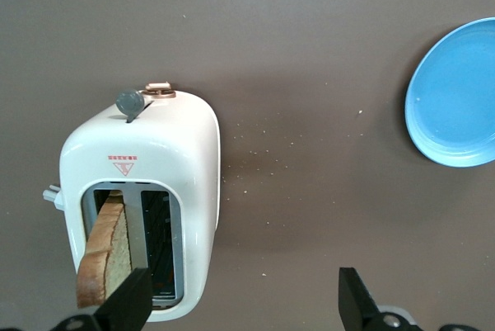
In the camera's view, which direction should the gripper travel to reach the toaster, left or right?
left
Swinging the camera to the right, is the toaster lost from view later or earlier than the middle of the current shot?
earlier
